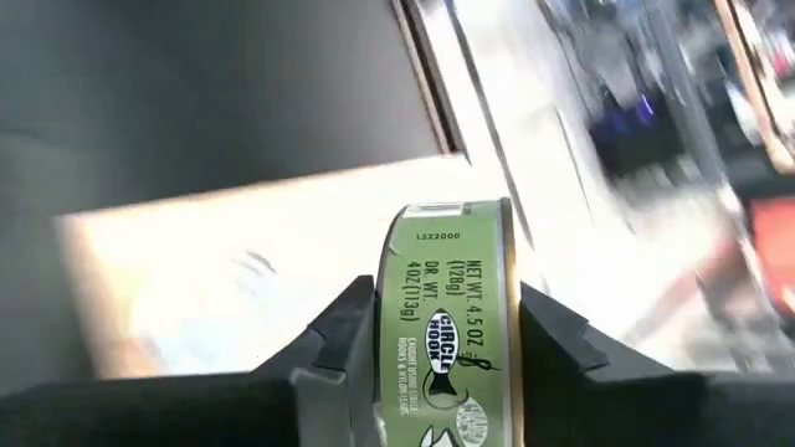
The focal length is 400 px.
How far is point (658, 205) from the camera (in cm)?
263.1
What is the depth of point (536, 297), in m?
0.089
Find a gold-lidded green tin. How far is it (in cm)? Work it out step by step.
Location: (449, 283)
Edge pixels: (379, 325), (517, 322)
Apparent span = sqrt((517 - 379)^2 + (325 - 322)^2) = 138 px
Physical span ≈ 2.9 cm
Distance = focal length * physical span / apparent span = 400 * 2.9 / 138 = 8.4 cm
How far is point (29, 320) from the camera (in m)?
0.273
